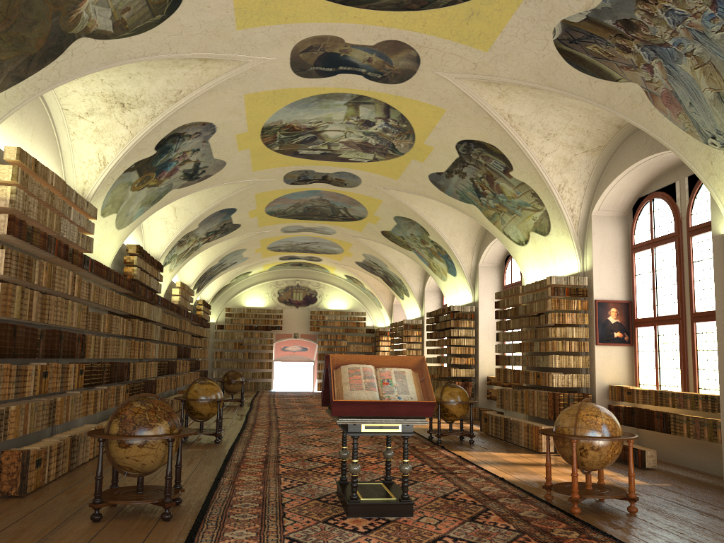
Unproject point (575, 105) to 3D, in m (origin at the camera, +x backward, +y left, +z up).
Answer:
(-12.00, -4.08, 3.41)

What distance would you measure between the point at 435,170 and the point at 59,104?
29.9ft

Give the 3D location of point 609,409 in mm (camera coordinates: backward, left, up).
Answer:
(-13478, -5313, -2687)

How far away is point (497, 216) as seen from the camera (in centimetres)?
1694

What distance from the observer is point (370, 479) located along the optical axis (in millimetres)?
9918

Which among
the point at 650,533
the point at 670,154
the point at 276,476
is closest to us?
the point at 650,533

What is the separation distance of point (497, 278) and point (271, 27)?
13.7m

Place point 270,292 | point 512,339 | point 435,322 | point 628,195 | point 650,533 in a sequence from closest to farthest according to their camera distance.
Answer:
point 650,533 → point 628,195 → point 512,339 → point 435,322 → point 270,292

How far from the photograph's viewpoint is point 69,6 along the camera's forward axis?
7.87 m

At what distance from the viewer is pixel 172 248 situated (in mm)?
21091

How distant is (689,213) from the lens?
1200 cm

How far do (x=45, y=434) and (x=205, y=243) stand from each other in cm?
1276

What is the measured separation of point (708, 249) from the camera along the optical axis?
37.7ft

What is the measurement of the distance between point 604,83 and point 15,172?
9001 mm

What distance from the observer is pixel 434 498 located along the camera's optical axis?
28.3ft

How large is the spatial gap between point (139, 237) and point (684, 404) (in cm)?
1570

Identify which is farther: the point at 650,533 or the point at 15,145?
the point at 15,145

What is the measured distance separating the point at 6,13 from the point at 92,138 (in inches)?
204

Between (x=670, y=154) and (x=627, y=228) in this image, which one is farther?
(x=627, y=228)

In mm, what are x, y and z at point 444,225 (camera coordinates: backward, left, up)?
(-21027, -2763, 1950)

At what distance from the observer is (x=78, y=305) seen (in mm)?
11756

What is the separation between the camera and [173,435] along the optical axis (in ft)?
24.2

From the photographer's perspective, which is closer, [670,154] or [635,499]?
[635,499]
